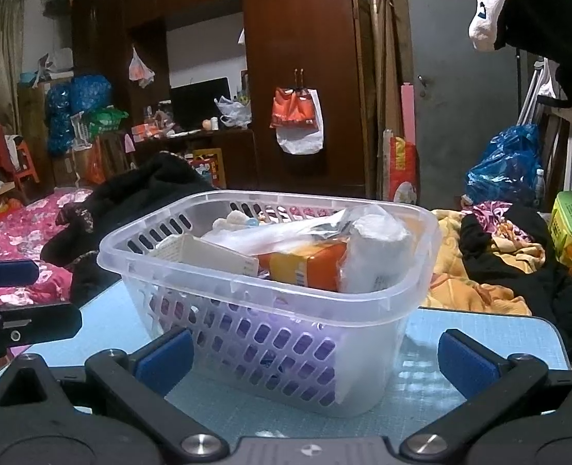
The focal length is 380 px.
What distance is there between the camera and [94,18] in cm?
288.0

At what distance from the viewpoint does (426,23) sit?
2.258 meters

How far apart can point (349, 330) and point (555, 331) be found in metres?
0.278

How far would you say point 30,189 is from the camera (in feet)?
9.592

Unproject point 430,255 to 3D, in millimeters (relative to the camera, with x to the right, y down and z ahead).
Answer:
(107, 17, 273)

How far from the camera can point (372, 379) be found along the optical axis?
0.896 feet

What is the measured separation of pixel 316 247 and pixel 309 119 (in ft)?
7.466

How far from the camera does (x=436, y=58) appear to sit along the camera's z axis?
2331 mm

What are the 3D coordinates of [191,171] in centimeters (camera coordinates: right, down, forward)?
(-41.3, -26.3, 162.2)

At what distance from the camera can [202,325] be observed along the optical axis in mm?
311

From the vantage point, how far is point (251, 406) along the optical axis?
1.017 ft

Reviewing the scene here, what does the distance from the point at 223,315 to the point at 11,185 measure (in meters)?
3.148

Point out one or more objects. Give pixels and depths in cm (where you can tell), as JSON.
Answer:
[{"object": "orange box", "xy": [308, 265], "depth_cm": 29.4}, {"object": "white roll", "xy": [375, 252], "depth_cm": 25.6}, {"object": "blue bench", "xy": [476, 333]}]

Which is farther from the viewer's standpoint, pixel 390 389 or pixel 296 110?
pixel 296 110

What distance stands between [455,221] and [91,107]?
296.3 cm

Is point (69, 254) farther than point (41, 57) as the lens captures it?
No

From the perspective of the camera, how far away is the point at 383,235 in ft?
0.837

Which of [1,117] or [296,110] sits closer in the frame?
[296,110]
